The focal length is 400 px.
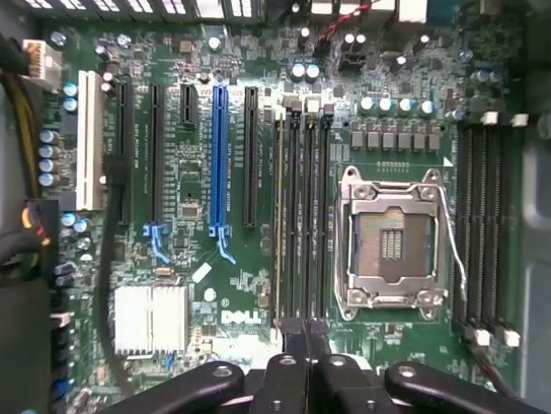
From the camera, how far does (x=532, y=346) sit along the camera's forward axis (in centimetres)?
26.0

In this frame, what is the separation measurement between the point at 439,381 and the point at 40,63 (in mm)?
263

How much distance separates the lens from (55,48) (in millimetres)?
261

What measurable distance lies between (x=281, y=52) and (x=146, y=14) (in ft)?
0.291

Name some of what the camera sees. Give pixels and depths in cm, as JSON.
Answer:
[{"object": "motherboard", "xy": [195, 266], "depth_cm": 26.6}, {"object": "ram", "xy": [281, 215], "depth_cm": 26.5}, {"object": "silver heatsink", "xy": [151, 318], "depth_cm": 25.7}, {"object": "processor socket", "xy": [392, 235], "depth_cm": 26.7}]

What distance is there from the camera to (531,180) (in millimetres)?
268

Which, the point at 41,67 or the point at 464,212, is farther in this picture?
the point at 464,212

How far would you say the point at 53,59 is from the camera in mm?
244

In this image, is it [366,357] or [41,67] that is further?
[366,357]

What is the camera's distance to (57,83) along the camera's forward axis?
258mm

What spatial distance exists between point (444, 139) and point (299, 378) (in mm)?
223

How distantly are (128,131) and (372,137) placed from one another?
0.160 metres

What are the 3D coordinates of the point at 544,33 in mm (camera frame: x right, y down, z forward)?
(176, -113, 254)

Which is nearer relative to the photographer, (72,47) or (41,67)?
(41,67)

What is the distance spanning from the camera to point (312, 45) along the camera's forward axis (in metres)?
0.267

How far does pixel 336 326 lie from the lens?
0.269 meters

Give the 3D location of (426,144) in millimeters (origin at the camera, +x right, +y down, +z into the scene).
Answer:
(102, -42, 266)

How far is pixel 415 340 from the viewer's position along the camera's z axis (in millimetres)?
271
